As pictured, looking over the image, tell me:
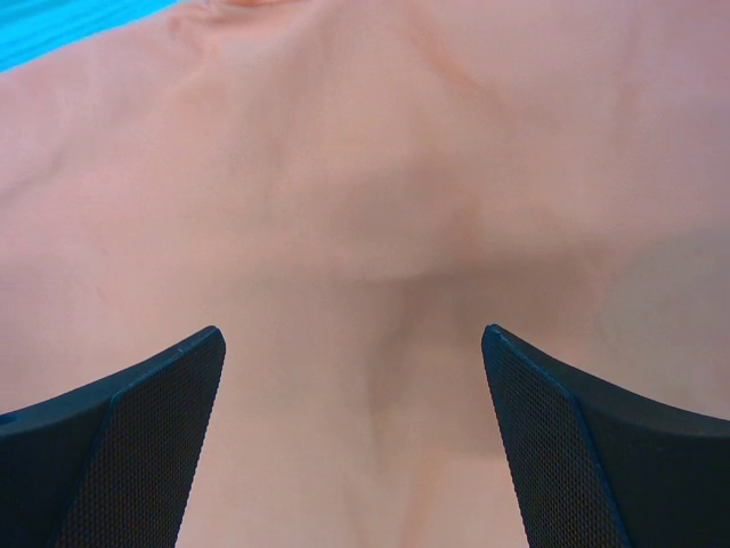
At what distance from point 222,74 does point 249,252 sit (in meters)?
0.088

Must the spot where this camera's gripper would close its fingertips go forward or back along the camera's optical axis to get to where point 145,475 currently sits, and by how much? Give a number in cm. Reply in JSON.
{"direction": "back", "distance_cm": 5.2}

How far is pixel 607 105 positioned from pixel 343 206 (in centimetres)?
11.7

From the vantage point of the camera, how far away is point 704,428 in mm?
64

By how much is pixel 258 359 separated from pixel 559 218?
0.158 m

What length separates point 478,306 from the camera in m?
0.198

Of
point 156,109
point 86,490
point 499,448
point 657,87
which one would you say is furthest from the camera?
point 156,109

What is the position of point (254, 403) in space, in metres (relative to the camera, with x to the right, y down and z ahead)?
(-0.059, 0.066, 0.234)

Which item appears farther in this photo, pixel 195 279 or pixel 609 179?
pixel 195 279

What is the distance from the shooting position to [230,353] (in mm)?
234

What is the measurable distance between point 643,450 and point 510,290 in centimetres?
13.6

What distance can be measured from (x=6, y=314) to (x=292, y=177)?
8.20 inches

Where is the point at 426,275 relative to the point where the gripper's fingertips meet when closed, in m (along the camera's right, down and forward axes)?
(0.032, -0.020, 0.054)

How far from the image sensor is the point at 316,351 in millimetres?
221

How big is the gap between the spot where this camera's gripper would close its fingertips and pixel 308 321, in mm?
75

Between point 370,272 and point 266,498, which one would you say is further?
point 266,498

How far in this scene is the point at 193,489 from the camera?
0.823ft

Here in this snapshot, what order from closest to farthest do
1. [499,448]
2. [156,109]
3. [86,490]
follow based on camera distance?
[86,490] → [499,448] → [156,109]

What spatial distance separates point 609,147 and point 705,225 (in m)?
0.047

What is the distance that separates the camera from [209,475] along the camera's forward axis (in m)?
0.247

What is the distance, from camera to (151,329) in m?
0.246

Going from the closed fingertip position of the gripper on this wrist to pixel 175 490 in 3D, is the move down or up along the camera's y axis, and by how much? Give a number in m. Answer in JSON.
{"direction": "down", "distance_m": 0.034}

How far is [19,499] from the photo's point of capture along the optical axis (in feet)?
0.209

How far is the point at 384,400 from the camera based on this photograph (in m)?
0.215

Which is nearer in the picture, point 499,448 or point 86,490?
point 86,490

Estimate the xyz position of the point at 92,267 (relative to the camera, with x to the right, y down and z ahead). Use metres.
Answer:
(-0.156, -0.005, 0.251)

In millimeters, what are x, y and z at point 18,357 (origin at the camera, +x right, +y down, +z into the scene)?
(-217, 50, 274)
